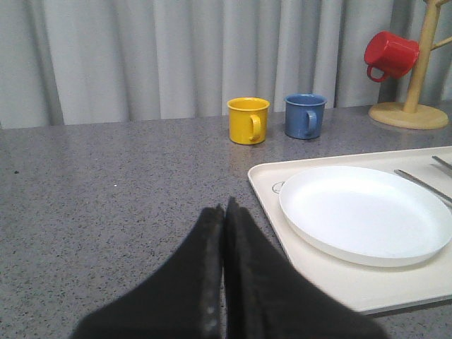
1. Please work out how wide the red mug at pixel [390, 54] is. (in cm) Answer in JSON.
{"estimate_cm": 9.7}
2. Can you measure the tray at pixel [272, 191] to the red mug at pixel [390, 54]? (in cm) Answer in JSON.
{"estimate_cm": 38.7}
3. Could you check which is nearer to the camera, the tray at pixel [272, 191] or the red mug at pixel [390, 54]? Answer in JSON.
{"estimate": "tray"}
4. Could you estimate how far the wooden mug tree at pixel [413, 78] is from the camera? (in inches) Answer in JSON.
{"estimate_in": 28.1}
